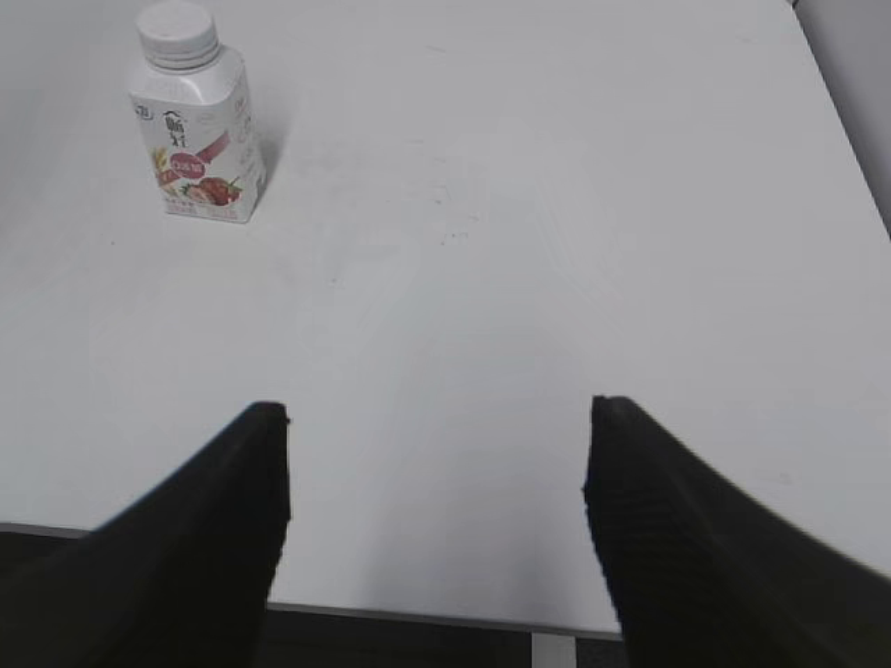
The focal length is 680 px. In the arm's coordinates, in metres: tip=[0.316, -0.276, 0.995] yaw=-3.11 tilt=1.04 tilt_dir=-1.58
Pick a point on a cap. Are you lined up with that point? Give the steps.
Cap: pixel (176, 31)
Going straight down, the gripper lands at: (399, 662)
Offset right in the image ~ -0.126 m
Offset up in the image ~ 0.279 m
Image right, in the arm's axes = (cos(yaw), sin(yaw)) = (cos(-3.11), sin(-3.11)) = (-1.000, -0.032)
Image up, in the arm's axes = (-sin(yaw), cos(yaw)) = (0.032, -1.000)
Move = offset right * image right + offset up * image up = -0.126 * (-1.000, -0.032) + 0.279 * (0.032, -1.000) = (0.135, -0.275) m
Goal = tip + move = (0.316, -0.276) + (0.135, -0.275) = (0.451, -0.551) m
Distance to move = sqrt(0.135**2 + (-0.275)**2) = 0.306 m
Lined up (within 0.02 m)? 0.306 >= 0.02, so no
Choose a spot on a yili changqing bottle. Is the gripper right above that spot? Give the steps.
Yili changqing bottle: pixel (199, 132)
Going straight down, the gripper lands at: (399, 662)
Offset right in the image ~ -0.121 m
Offset up in the image ~ 0.260 m
Image right, in the arm's axes = (cos(yaw), sin(yaw)) = (cos(-3.11), sin(-3.11)) = (-1.000, -0.032)
Image up, in the arm's axes = (-sin(yaw), cos(yaw)) = (0.032, -1.000)
Move = offset right * image right + offset up * image up = -0.121 * (-1.000, -0.032) + 0.260 * (0.032, -1.000) = (0.129, -0.256) m
Goal = tip + move = (0.316, -0.276) + (0.129, -0.256) = (0.445, -0.532) m
Distance to move = sqrt(0.129**2 + (-0.256)**2) = 0.287 m
Lined up (within 0.02 m)? 0.287 >= 0.02, so no
